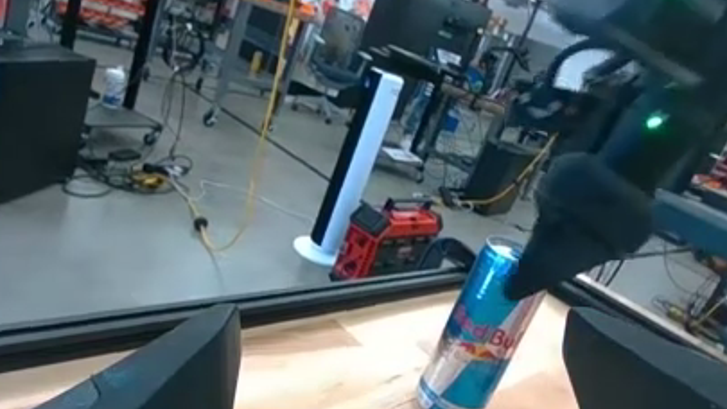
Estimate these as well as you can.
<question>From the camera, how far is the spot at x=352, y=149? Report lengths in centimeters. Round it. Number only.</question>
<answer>261</answer>
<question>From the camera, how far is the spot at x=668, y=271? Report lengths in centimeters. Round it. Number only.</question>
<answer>429</answer>
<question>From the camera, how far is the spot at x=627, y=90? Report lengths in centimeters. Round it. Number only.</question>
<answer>35</answer>
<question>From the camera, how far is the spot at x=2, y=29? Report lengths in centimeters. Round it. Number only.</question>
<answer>244</answer>
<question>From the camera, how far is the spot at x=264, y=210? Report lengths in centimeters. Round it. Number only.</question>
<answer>301</answer>
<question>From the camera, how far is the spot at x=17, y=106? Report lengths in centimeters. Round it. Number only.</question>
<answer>202</answer>
